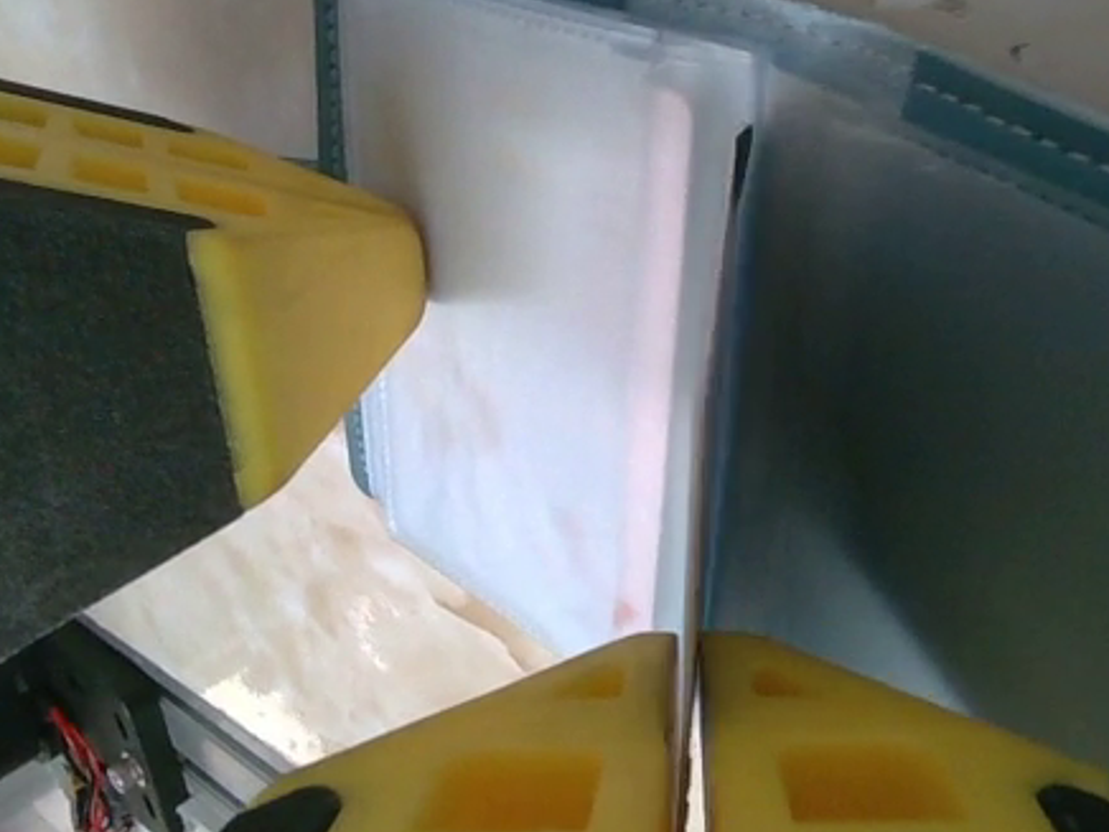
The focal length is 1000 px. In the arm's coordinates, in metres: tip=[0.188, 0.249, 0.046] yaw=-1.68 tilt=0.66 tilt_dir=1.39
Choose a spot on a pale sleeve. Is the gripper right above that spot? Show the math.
Pale sleeve: at (530, 314)
Where the gripper would land: (854, 522)
Error right in the image ≈ -0.049 m
Error up in the image ≈ 0.014 m
Image right, in the arm's axes = (cos(yaw), sin(yaw)) = (cos(-1.68), sin(-1.68)) = (-0.109, -0.994)
Image up, in the arm's axes = (-sin(yaw), cos(yaw)) = (0.994, -0.109)
Move = error right × image right + error up × image up = -0.049 × (-0.109, -0.994) + 0.014 × (0.994, -0.109) = (0.019, 0.047) m
Target = tip + move = (0.188, 0.249) + (0.019, 0.047) = (0.207, 0.296) m
Distance to move = √(0.019² + 0.047²) = 0.051 m
Lined up (within 0.02 m)? 0.051 ≥ 0.02, so no
